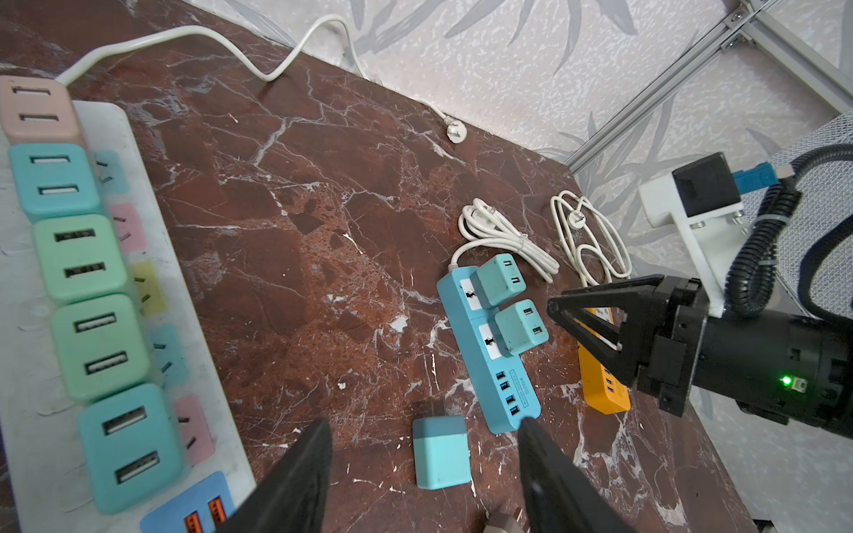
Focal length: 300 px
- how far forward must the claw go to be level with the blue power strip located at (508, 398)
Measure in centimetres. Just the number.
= 14
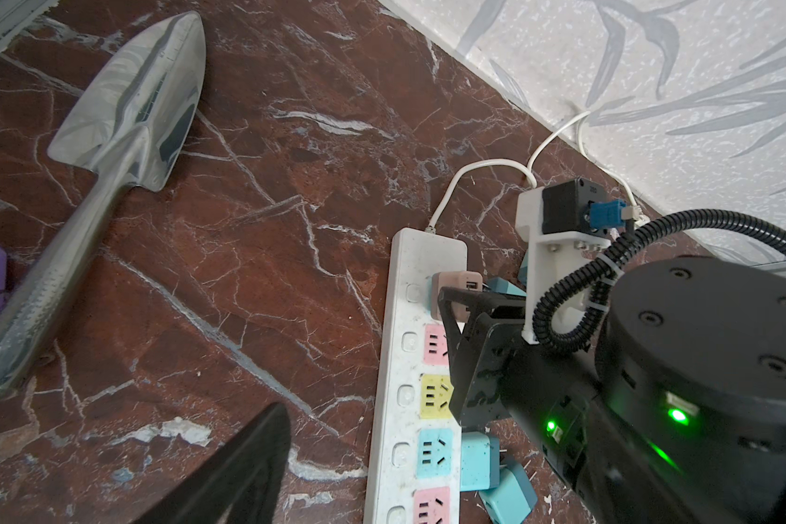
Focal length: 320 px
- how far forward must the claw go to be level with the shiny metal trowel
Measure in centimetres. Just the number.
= 19
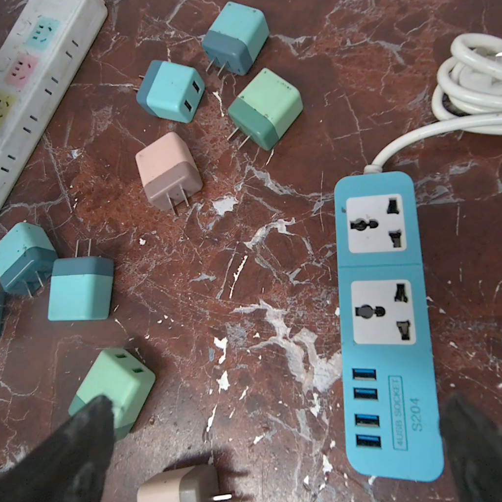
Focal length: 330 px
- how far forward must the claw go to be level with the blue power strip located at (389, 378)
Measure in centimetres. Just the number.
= 7
